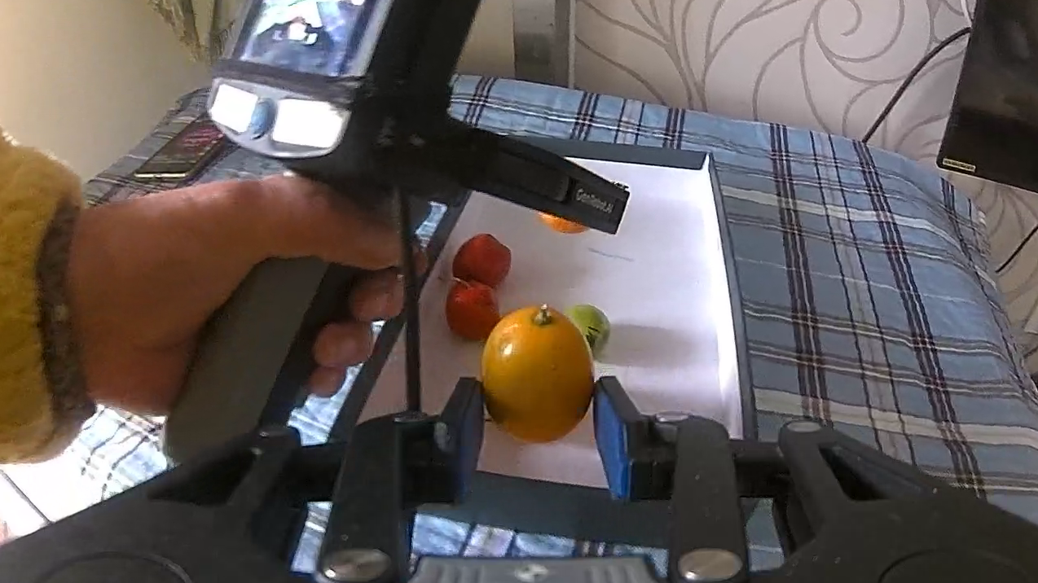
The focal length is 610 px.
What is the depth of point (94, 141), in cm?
61.5
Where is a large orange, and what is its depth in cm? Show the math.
Position in the image: (535, 369)
Opposite edges: (526, 307), (548, 441)
Size in the image = √((548 − 526)² + (441 − 307)²) = 136 px
Physical size ≈ 3.2 cm
Distance from the camera = focal length × physical size / size in the image = 610 × 3.2 / 136 = 14.4 cm
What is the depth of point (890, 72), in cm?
59.3
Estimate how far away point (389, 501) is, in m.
0.071
